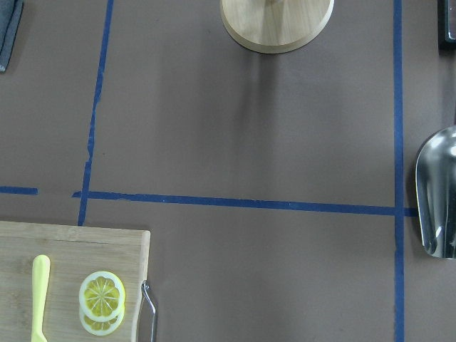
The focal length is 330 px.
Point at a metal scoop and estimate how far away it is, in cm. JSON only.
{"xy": [435, 193], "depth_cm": 36.2}
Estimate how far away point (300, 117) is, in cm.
42.2
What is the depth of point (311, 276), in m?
0.391
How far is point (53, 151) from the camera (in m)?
0.467
